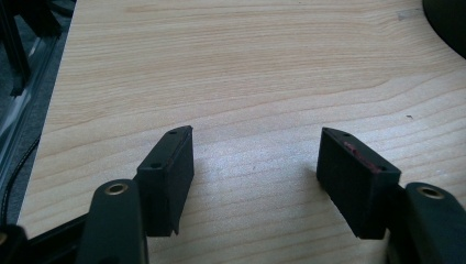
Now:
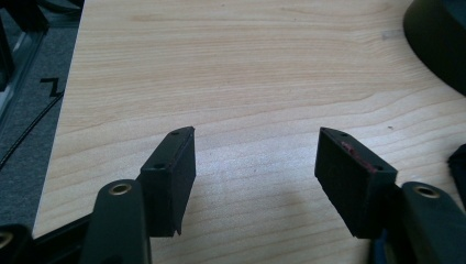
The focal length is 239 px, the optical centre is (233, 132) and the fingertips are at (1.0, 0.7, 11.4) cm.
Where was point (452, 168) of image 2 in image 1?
out of view
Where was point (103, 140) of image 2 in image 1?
[92, 137]
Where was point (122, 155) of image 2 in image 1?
[111, 153]
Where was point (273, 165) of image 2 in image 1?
[274, 161]
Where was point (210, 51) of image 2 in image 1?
[207, 40]
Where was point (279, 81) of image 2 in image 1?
[282, 70]
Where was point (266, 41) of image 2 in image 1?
[268, 27]
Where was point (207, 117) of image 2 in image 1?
[202, 110]
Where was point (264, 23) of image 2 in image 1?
[265, 9]
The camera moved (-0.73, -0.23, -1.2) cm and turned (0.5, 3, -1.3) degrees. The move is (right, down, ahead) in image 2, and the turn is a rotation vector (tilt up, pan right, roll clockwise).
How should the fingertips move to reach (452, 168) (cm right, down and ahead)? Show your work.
Match in image 1: out of view, so can't triangulate
Depth by eye ≈ 12.8 cm
Right of the camera = (x − centre x) × depth / focal length = (452 − 233) × 12.8 / 239 = 11.7 cm
Down from the camera = (y − centre y) × depth / focal length = (168 − 132) × 12.8 / 239 = 1.9 cm
Offset = (right, down, depth) − fingertips = (11.7, 1.9, 12.8) − (1.0, 0.7, 11.4) = (10.7, 1.2, 1.4) cm
Would closing now pinch that exact spot? no
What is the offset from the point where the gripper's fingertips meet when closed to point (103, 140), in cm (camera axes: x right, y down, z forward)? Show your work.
Match in image 1: (92, 137)
Lens distortion: small
With the camera's turn undone = (92, 137) rotated by (-0.5, -3, 1.3) degrees = (74, 136)
Shift in x = 74 − 103 = -29 px
Pixels from centre = 74 − 233 = -159 px
Depth = (focal length × move right − pixels from centre × move ahead) / shift = (239 × (-0.73) − (-159) × (-1.2)) / (-29) = (-174.47 − 190.8) / (-29) = -365.27 / (-29) = 12.6 cm
Right of the camera = (x − centre x) × depth / focal length = (103 − 233) × 12.6 / 239 = -6.9 cm
Down from the camera = (y − centre y) × depth / focal length = (140 − 132) × 12.6 / 239 = 0.4 cm
Offset = (right, down, depth) − fingertips = (-6.9, 0.4, 12.6) − (1.0, 0.7, 11.4) = (-7.9, -0.3, 1.2) cm
Would closing now pinch that exact spot? no
